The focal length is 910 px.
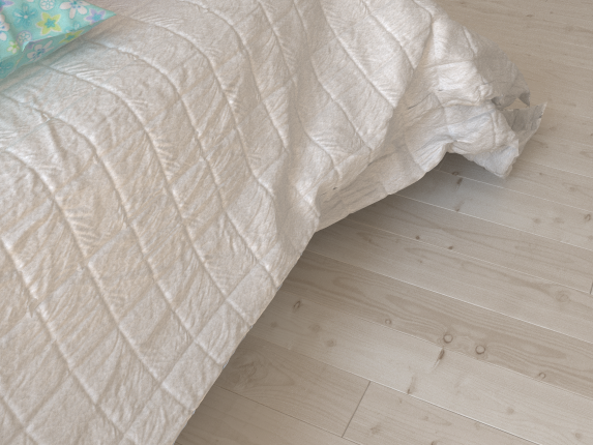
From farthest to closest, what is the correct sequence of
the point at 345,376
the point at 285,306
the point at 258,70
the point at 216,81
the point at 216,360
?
the point at 285,306, the point at 345,376, the point at 258,70, the point at 216,81, the point at 216,360

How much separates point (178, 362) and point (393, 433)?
393mm

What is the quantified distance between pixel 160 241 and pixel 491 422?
561mm

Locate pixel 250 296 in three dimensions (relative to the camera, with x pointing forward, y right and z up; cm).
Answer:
(118, -6, -9)

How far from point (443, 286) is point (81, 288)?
0.75 meters

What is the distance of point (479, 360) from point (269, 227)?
0.42 m

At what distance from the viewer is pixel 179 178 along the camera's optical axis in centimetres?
111

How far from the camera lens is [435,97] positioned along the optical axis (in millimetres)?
1561

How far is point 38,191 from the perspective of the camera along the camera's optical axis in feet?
3.06

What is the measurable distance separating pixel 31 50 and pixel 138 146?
18 cm

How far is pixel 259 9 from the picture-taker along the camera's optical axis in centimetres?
128

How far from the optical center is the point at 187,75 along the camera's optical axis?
114 cm

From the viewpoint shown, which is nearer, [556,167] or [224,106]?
[224,106]

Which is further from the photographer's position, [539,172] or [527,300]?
[539,172]

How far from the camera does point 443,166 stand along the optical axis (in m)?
1.83

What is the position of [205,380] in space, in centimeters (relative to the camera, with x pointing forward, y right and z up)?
(107, -10, -18)

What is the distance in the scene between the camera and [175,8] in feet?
4.01

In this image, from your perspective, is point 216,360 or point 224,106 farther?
point 224,106

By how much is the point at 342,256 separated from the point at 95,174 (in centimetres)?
69

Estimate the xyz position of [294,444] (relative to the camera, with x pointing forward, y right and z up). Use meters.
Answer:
(1.30, 0.00, -0.30)

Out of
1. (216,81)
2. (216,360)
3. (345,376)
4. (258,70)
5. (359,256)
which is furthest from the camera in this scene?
(359,256)

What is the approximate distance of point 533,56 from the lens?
7.24 feet

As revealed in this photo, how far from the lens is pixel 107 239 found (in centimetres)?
100
